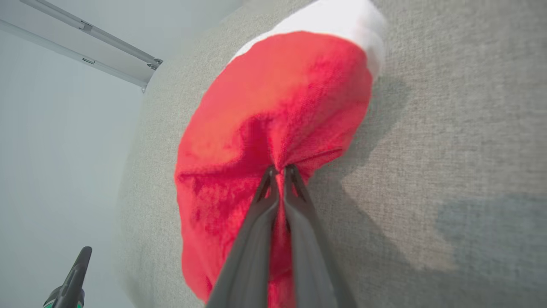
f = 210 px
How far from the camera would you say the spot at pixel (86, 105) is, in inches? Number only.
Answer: 28.2
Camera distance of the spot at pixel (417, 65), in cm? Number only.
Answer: 12.3
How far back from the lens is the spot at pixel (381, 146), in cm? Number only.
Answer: 12.4
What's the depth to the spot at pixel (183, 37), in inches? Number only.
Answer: 29.3
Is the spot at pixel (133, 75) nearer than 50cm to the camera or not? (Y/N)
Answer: N
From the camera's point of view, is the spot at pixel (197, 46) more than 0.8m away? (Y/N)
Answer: N
